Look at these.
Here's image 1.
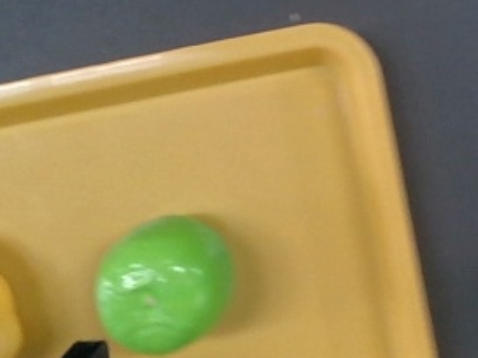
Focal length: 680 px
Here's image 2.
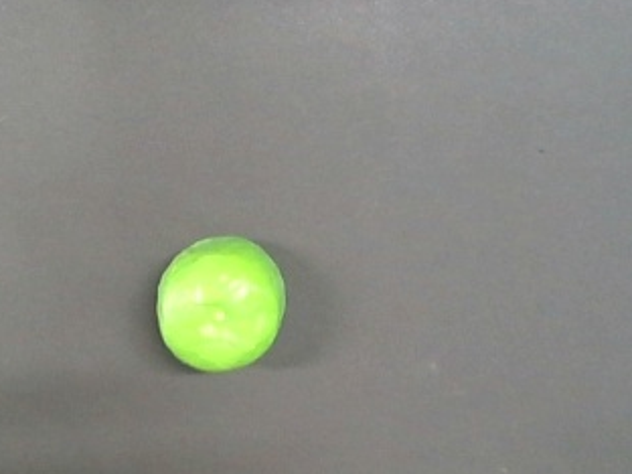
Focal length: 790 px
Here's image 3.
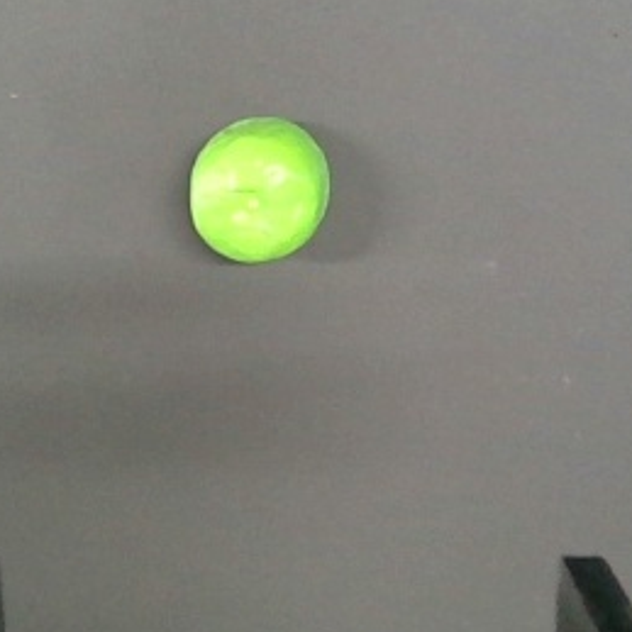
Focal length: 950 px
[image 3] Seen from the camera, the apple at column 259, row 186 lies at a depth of 477 millimeters.
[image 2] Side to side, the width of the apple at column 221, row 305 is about 72 millimeters.
